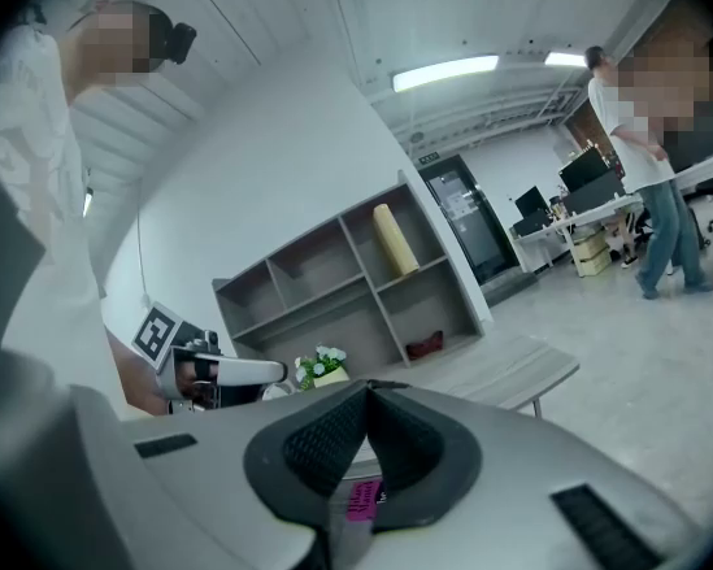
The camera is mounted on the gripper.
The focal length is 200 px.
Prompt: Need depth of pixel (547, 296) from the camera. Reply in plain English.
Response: 1.98 meters or so.

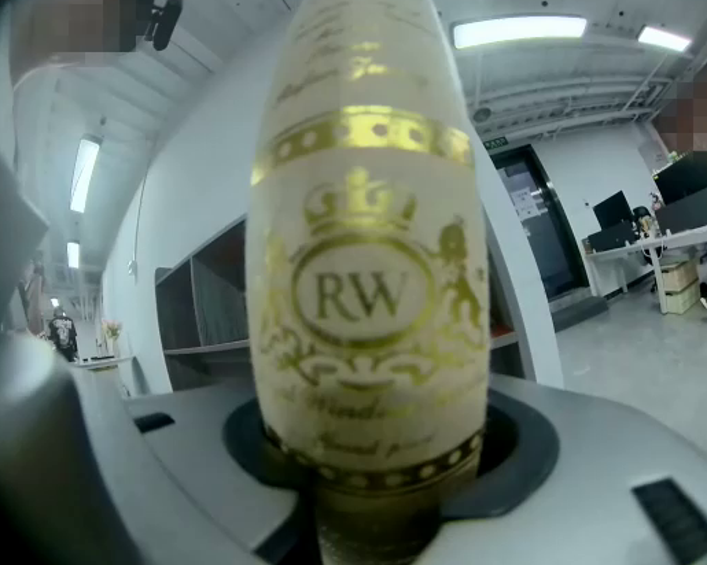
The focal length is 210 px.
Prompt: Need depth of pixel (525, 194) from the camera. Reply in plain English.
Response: 2.31 meters or so.

